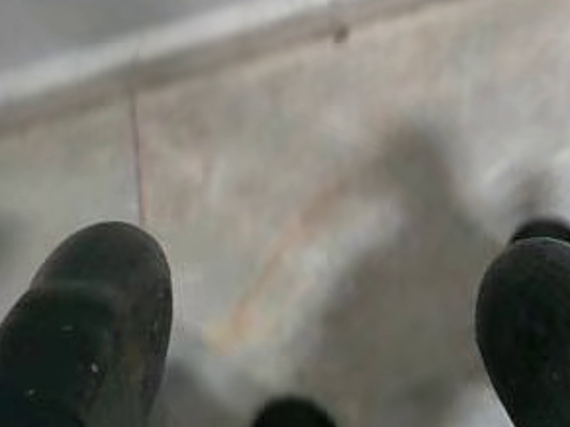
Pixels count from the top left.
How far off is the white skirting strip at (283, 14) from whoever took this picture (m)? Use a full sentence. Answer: The distance between the lens and the white skirting strip at (283, 14) is 0.581 m.
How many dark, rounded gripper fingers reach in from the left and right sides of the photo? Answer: Two
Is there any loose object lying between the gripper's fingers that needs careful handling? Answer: No, nothing clear to pick up
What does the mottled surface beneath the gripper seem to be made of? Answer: Stone or tile, it seems
